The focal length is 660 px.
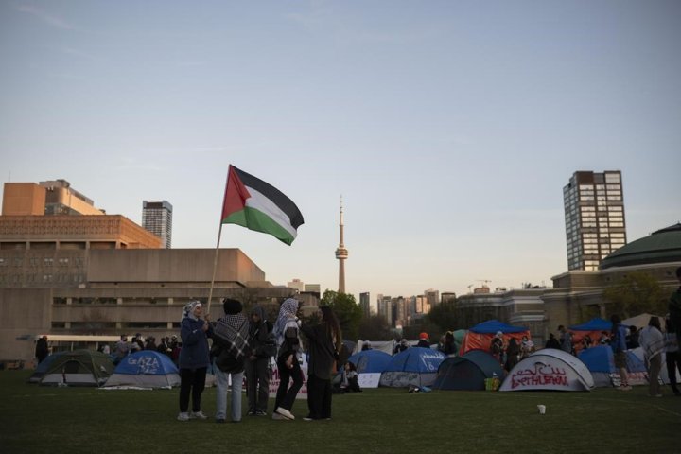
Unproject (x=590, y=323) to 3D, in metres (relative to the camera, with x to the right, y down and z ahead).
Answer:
(13.33, 5.11, 35.38)

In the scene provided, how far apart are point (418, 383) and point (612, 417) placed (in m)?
11.1

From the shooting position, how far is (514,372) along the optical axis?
1777 cm

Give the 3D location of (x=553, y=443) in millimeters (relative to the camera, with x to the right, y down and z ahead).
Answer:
(2405, 2437, 7488)

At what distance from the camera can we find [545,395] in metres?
15.3

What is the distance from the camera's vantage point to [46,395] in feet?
52.9

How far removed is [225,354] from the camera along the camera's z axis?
10.0 meters

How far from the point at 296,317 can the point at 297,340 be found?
43cm

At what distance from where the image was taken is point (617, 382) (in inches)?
738

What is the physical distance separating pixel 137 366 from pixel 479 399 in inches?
435

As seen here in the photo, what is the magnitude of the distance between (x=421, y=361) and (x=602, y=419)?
37.8ft

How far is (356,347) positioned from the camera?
1561 inches

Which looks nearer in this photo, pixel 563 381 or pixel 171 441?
pixel 171 441

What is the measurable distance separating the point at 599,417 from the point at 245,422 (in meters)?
5.38

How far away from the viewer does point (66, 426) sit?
30.3ft

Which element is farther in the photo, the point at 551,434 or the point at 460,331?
the point at 460,331

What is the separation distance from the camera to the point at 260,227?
14.9 meters

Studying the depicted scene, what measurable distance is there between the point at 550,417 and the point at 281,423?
162 inches

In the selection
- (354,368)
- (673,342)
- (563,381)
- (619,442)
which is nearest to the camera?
(619,442)

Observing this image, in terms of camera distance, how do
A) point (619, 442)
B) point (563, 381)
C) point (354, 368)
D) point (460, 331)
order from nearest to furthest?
point (619, 442) < point (563, 381) < point (354, 368) < point (460, 331)

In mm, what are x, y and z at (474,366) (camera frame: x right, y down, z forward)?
(3798, 3959, 18844)

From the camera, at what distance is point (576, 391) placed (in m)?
16.7

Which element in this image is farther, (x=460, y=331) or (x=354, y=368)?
(x=460, y=331)
